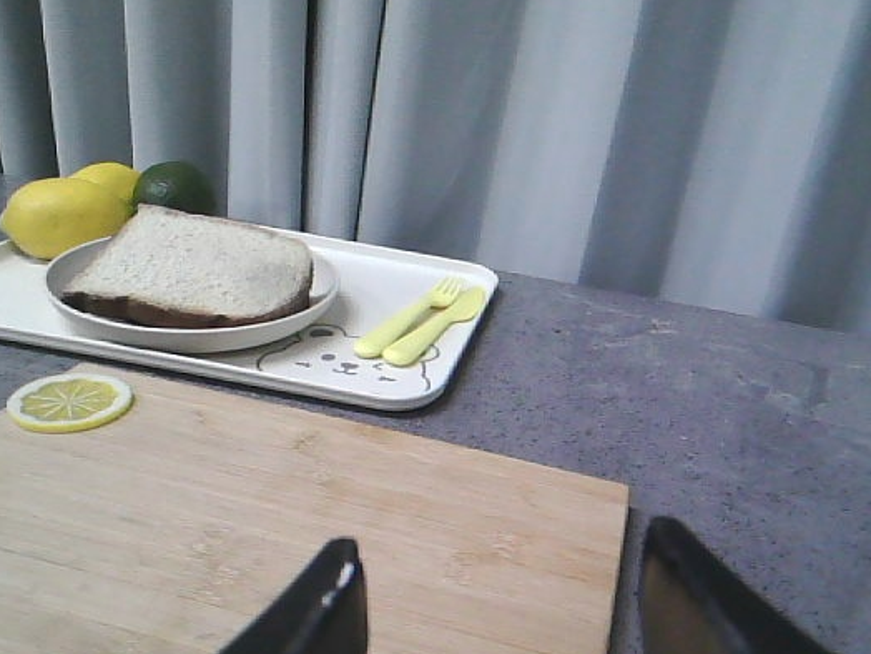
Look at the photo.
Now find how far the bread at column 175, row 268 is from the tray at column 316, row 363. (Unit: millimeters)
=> 111 mm.
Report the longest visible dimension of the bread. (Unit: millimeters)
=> 139 mm.
